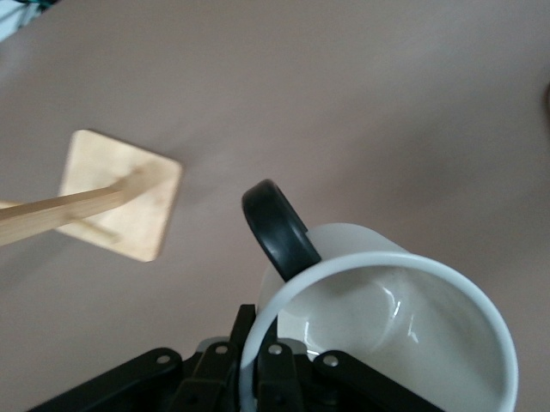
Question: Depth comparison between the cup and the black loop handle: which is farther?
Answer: cup

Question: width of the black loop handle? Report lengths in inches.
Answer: 0.7

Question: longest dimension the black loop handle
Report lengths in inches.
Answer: 1.4

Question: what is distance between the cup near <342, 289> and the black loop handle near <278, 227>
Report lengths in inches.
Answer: 3.6

